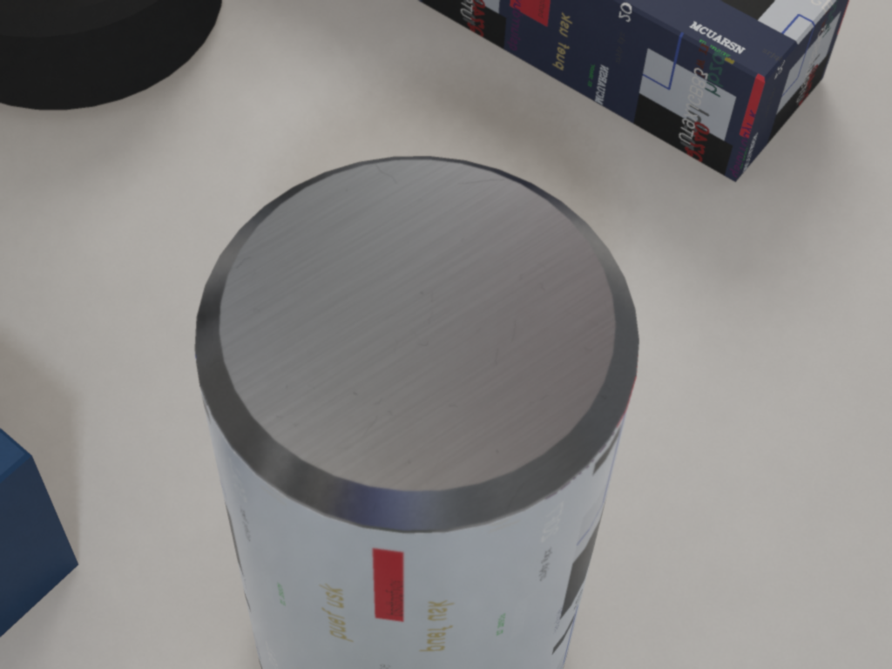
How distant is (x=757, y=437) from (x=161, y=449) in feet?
0.448

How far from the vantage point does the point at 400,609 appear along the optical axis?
235 mm

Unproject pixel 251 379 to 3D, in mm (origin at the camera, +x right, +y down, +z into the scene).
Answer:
(-28, 6, 219)

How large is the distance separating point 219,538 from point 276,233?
12.4 centimetres

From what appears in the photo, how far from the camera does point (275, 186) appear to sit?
0.392 meters

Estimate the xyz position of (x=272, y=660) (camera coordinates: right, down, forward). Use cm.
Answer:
(-3.3, 6.1, 28.9)

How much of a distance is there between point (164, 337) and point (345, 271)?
0.147 metres

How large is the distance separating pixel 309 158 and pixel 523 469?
20.0cm

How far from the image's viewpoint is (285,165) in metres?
0.396

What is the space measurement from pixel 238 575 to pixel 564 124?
5.89 inches

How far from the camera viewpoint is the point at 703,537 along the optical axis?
0.342 meters

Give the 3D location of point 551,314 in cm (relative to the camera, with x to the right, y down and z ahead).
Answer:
(1.6, -0.3, 22.6)

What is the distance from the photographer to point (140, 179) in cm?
39.2

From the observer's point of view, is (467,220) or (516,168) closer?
(467,220)

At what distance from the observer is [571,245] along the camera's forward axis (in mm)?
233

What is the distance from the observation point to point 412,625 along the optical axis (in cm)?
24.1

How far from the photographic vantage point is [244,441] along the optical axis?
0.217m

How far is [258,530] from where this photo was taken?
23.6 centimetres

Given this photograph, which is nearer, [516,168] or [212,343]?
[212,343]

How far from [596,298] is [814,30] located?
0.580 feet
